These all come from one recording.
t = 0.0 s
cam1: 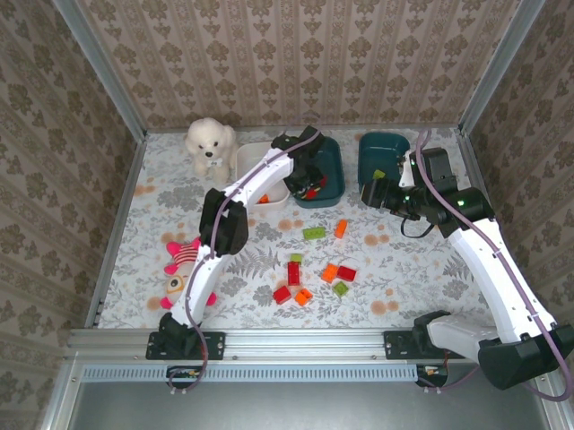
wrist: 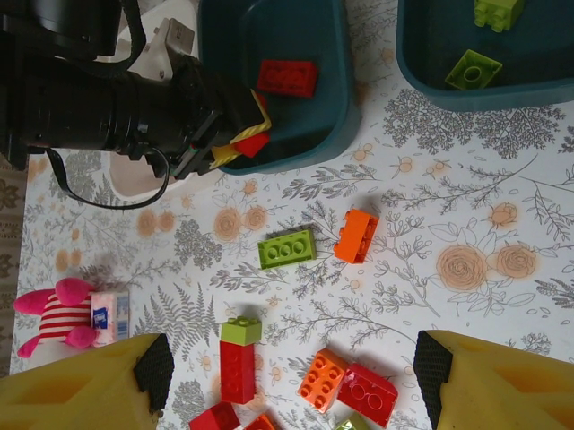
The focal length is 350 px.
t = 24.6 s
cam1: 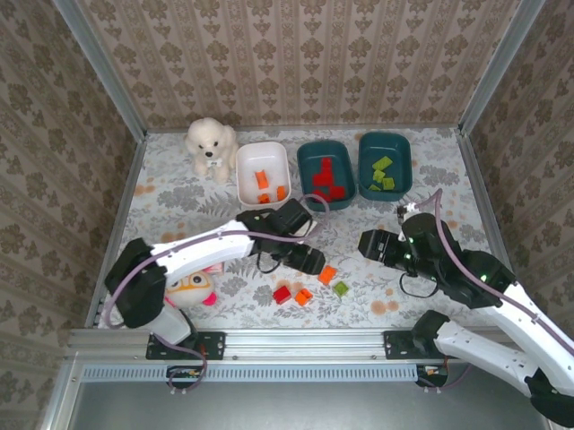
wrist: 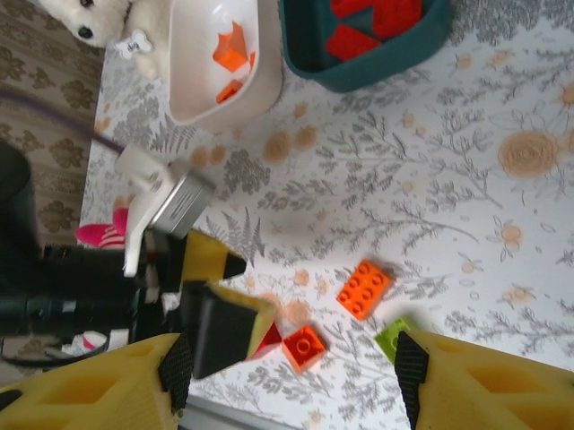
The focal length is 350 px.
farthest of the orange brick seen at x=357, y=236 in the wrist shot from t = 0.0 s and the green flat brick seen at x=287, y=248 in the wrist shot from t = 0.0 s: the green flat brick
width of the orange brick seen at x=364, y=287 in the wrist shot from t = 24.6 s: 3.4 centimetres
